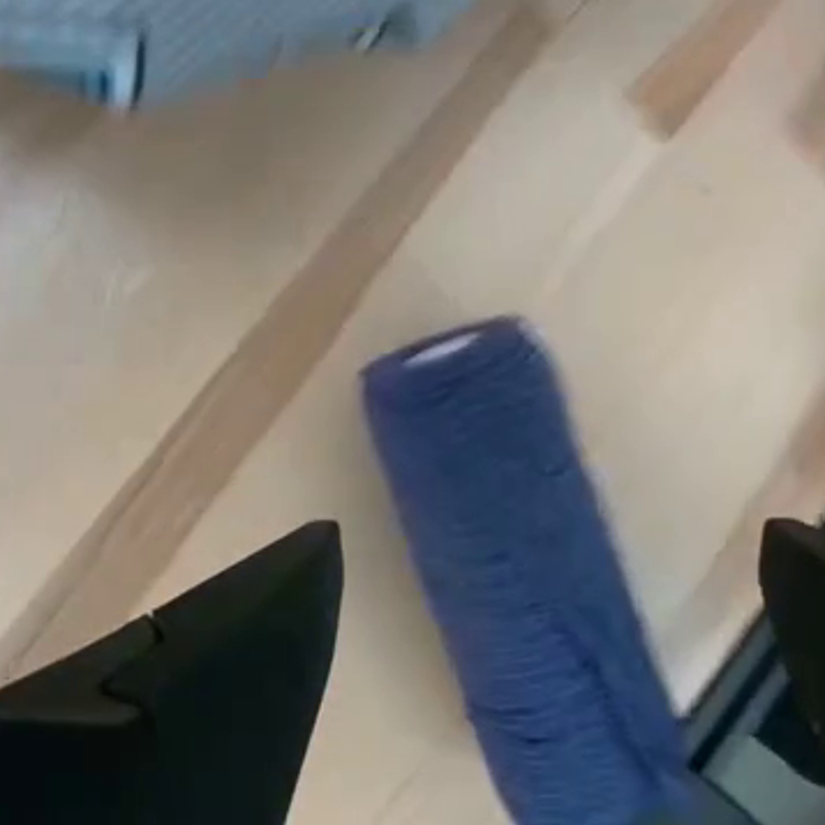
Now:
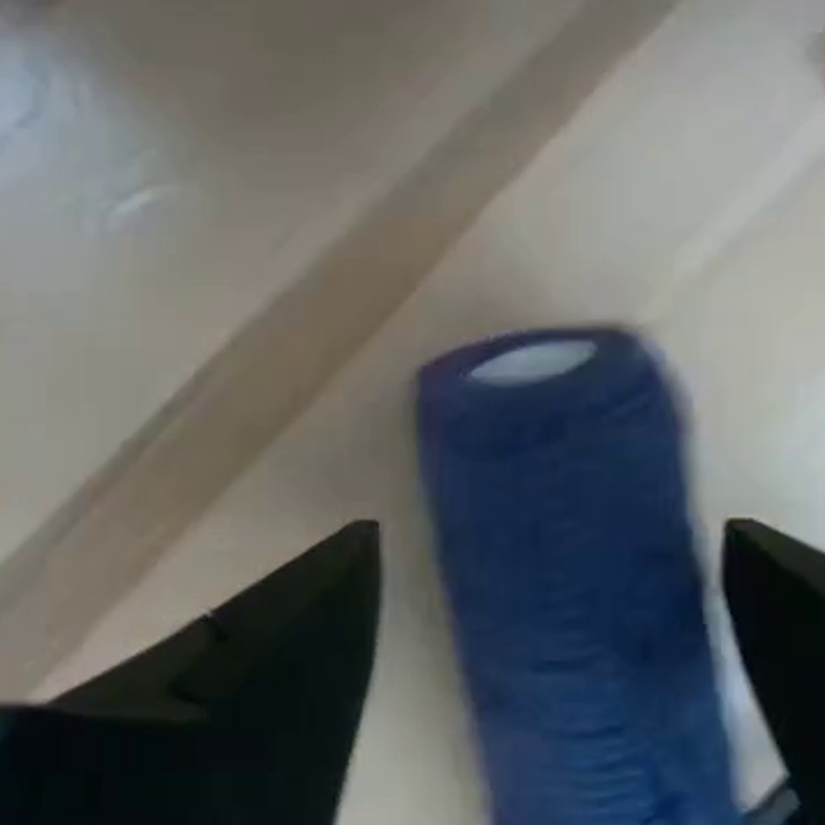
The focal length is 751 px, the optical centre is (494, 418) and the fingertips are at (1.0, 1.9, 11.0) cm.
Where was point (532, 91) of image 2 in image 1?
[420, 157]
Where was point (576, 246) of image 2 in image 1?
[471, 266]
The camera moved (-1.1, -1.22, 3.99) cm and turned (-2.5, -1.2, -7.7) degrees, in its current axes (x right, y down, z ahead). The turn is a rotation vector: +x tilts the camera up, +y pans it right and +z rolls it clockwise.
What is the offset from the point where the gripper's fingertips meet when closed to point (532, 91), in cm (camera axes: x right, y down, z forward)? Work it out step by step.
Same point in image 1: (420, 157)
Lens distortion: small
Corrected for the turn = (420, 157) rotated by (2.5, 1.2, 7.7) degrees = (473, 113)
Shift in x = 473 − 532 = -59 px
Pixels from centre = 473 − 494 = -21 px
Depth = (focal length × move right − pixels from centre × move ahead) / shift = (751 × (-1.1) − (-21) × 3.99) / (-59) = (-826.1 − (-83.79)) / (-59) = -742.31 / (-59) = 12.6 cm
Right of the camera = (x − centre x) × depth / focal length = (532 − 494) × 12.6 / 751 = 0.6 cm
Down from the camera = (y − centre y) × depth / focal length = (91 − 418) × 12.6 / 751 = -5.5 cm
From the fingertips = (right, down, depth) − fingertips = (0.6, -5.5, 12.6) − (1.0, 1.9, 11.0) = (-0.4, -7.4, 1.6) cm
Would the fingertips close on that exact spot? no
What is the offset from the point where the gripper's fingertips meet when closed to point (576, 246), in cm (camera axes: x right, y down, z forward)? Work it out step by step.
Same point in image 1: (471, 266)
Lens distortion: small
Corrected for the turn = (471, 266) rotated by (2.5, 1.2, 7.7) degrees = (510, 231)
Shift in x = 510 − 576 = -66 px
Pixels from centre = 510 − 494 = 16 px
Depth = (focal length × move right − pixels from centre × move ahead) / shift = (751 × (-1.1) − 16 × 3.99) / (-66) = (-826.1 − 63.84) / (-66) = -889.94 / (-66) = 13.5 cm
Right of the camera = (x − centre x) × depth / focal length = (576 − 494) × 13.5 / 751 = 1.5 cm
Down from the camera = (y − centre y) × depth / focal length = (246 − 418) × 13.5 / 751 = -3.1 cm
From the fingertips = (right, down, depth) − fingertips = (1.5, -3.1, 13.5) − (1.0, 1.9, 11.0) = (0.5, -5.0, 2.5) cm
Would the fingertips close on that exact spot? no
